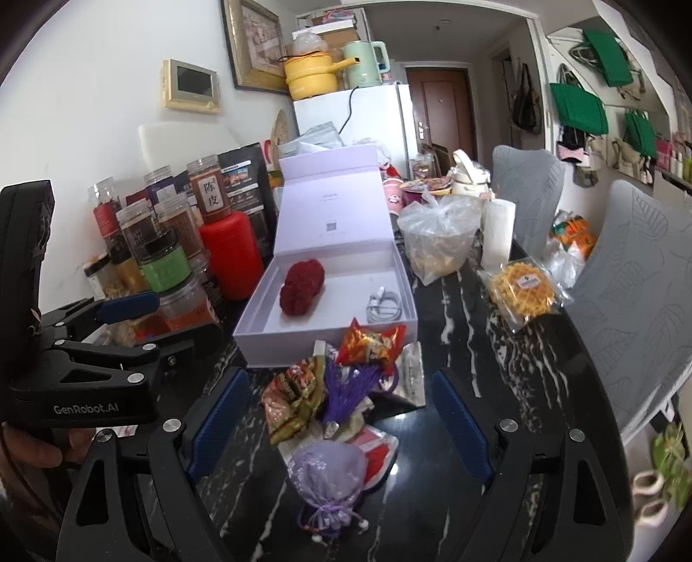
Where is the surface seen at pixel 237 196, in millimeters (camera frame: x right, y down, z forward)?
(-211, -204, 494)

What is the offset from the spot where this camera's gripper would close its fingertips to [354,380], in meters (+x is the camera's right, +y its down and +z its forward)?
(0.013, 0.045, 0.118)

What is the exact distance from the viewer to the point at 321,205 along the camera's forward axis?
51.9 centimetres

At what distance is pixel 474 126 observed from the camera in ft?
9.248

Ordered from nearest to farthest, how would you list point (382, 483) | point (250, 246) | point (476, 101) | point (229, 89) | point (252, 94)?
point (382, 483) < point (250, 246) < point (229, 89) < point (252, 94) < point (476, 101)

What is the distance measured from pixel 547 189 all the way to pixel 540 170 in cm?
11.6

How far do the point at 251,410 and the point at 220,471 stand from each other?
0.084 metres

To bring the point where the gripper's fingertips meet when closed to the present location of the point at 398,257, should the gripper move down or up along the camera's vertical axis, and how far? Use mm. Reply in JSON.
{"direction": "up", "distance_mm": 96}

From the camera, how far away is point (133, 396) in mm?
69

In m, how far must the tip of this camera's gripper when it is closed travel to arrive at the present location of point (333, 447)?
0.112

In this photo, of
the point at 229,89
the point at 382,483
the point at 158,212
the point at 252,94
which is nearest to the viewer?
the point at 382,483

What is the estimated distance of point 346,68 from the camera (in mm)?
866

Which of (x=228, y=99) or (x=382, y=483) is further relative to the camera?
(x=228, y=99)

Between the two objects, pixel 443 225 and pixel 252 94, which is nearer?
pixel 443 225

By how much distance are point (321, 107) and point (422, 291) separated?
975mm

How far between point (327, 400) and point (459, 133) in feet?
13.353

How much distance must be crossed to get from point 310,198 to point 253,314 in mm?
294

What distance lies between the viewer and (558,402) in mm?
201

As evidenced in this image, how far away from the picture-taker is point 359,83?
86.7cm

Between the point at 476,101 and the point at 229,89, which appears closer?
the point at 229,89

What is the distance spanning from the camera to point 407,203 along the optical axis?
596mm

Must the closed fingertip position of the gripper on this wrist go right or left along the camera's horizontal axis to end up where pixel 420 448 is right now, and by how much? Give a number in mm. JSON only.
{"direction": "right", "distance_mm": 74}

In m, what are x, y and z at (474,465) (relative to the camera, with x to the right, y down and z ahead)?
(0.043, 0.055, 0.065)

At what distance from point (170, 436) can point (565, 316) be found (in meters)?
0.464

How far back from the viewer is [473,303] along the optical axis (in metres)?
0.368

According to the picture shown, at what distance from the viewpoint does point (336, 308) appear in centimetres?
41.0

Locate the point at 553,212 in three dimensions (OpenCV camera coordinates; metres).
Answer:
(0.563, -0.220, 0.511)
